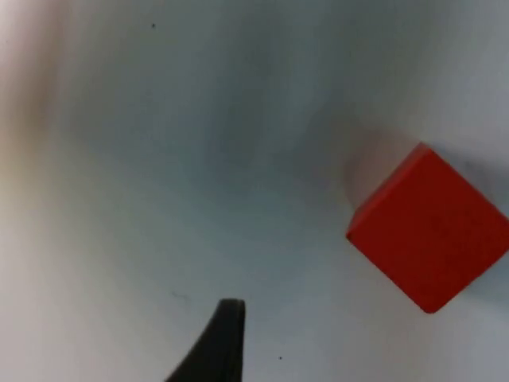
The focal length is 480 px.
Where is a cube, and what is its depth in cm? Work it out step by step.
Pixel: (429, 228)
Opposite edges: (388, 277), (473, 186)
Apparent size = sqrt((473 - 388)^2 + (277 - 186)^2) = 125 px
True size: about 5.0 cm
Distance = focal length * true size / apparent size = 480 * 5.0 / 125 = 19.2 cm
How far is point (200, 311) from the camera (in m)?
0.295
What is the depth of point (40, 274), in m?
0.323
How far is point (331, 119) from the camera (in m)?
0.253
